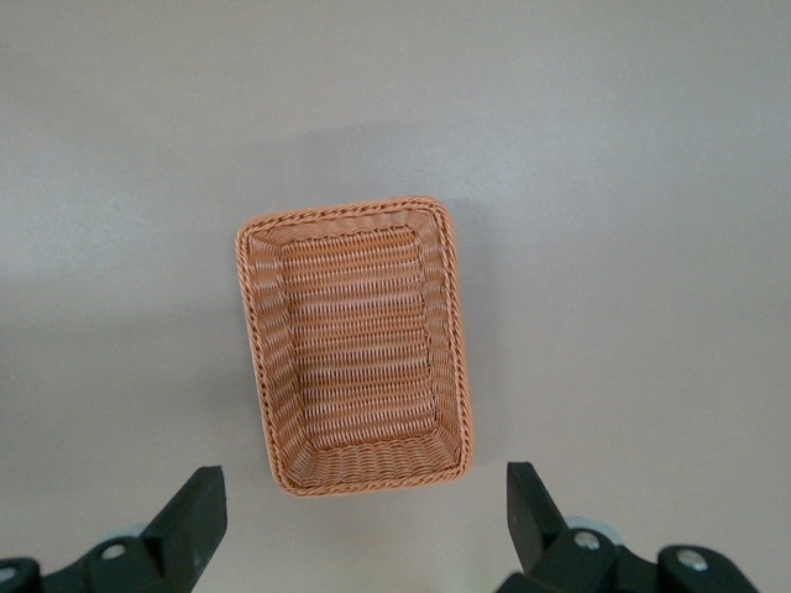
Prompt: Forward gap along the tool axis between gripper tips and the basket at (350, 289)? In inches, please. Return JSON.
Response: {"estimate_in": 17.2}

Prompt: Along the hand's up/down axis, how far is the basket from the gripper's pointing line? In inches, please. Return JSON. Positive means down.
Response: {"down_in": -0.8}

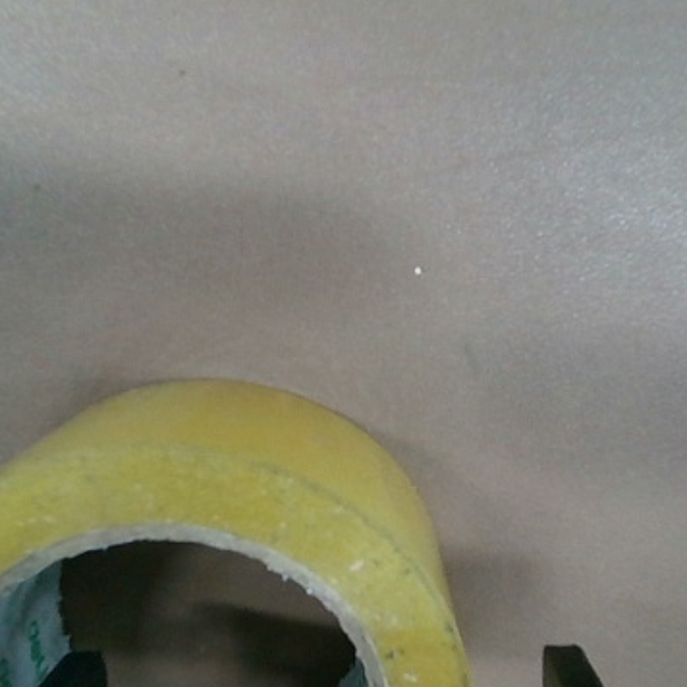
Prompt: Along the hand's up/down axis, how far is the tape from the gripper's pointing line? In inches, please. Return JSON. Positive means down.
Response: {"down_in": -2.1}

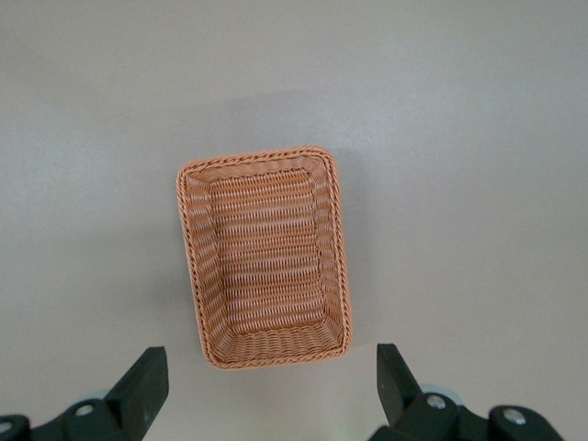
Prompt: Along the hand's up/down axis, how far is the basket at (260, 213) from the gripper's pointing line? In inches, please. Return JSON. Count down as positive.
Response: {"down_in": -0.9}

